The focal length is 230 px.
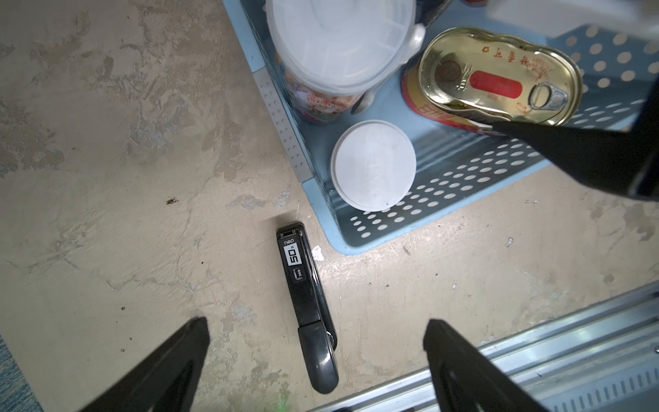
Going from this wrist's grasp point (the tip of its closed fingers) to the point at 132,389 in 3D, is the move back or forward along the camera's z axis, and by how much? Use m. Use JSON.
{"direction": "back", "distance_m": 0.035}

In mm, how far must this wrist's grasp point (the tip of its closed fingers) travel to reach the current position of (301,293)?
131

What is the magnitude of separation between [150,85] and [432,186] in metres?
0.298

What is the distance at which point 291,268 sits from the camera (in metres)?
0.223

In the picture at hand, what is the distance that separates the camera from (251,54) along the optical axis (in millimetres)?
155

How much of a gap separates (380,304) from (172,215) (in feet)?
0.834

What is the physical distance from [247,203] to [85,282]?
0.202 metres

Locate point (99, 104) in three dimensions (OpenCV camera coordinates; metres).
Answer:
(-0.225, -0.092, 0.235)

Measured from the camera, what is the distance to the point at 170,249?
0.256m

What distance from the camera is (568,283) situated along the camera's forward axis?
0.278 meters

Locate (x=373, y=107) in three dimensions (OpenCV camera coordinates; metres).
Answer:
(0.056, -0.091, 0.241)

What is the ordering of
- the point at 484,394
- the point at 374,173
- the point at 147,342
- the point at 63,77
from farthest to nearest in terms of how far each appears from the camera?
the point at 147,342
the point at 63,77
the point at 374,173
the point at 484,394

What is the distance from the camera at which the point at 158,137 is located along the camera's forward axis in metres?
0.240

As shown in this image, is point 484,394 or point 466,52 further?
point 466,52

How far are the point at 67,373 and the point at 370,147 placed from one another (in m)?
0.416

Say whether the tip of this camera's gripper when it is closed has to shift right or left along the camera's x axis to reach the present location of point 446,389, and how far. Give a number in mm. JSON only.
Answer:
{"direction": "right", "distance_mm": 45}

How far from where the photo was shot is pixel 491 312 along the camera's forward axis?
279 millimetres

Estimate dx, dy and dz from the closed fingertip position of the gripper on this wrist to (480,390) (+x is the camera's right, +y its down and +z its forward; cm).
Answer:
(4.5, 0.0, -3.0)

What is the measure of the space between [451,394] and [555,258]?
0.304m

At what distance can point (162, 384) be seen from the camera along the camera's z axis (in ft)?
0.227

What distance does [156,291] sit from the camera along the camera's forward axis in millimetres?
261

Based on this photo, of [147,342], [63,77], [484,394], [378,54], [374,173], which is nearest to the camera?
[484,394]

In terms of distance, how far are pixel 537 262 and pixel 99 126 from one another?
50.8 cm

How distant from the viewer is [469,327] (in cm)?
28.1

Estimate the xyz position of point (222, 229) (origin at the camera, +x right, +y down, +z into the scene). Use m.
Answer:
(-0.107, 0.030, 0.255)

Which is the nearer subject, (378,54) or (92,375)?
(378,54)

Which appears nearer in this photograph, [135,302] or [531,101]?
[531,101]
